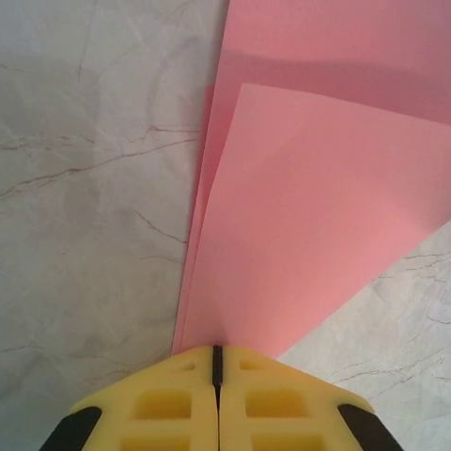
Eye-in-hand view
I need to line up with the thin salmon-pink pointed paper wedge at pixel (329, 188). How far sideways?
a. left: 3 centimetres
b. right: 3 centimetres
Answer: b. right: 3 centimetres
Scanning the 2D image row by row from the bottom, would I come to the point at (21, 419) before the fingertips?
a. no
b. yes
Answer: b. yes
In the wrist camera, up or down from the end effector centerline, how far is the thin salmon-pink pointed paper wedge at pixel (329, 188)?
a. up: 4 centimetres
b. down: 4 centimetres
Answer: a. up: 4 centimetres
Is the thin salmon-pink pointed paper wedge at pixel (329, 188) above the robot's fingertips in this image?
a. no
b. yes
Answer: b. yes
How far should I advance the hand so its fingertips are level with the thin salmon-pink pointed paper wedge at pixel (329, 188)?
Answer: 2 centimetres
